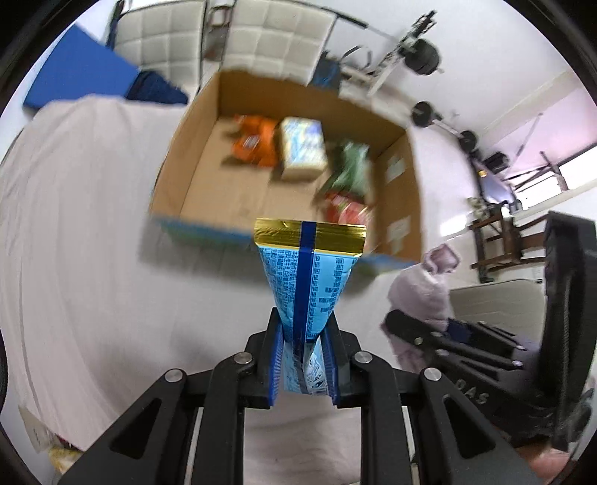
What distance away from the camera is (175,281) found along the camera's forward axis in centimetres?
27.8

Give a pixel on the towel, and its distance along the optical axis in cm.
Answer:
(425, 282), 13.9 cm

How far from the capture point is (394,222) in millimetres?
340

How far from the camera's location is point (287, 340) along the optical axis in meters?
0.101

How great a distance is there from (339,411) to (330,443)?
0.221 ft

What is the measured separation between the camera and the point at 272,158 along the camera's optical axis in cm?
33.5

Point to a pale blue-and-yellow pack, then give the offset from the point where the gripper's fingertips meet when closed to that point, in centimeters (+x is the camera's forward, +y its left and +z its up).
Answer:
(302, 145), offset (19.7, -0.1, 20.5)

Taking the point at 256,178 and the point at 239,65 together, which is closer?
the point at 256,178

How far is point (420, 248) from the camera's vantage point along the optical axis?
0.277 metres

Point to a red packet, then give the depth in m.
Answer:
[347, 210], 0.341 m

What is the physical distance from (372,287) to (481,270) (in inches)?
75.59

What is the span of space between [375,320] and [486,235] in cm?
215.9

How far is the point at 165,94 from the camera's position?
563mm

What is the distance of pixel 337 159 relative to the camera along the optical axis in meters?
0.370

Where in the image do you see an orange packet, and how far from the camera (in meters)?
(256,141), 0.310 meters

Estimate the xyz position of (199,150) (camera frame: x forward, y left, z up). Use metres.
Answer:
(0.298, 0.157, 0.159)

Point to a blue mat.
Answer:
[79,70]

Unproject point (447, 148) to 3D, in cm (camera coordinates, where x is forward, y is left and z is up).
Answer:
(182.4, -150.1, 109.6)

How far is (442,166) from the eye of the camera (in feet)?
5.540

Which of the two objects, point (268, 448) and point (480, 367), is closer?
point (480, 367)

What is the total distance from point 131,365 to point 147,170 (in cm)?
29.7

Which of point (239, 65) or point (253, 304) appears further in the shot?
point (239, 65)

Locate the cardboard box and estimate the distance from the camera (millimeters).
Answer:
(186, 148), 245 millimeters
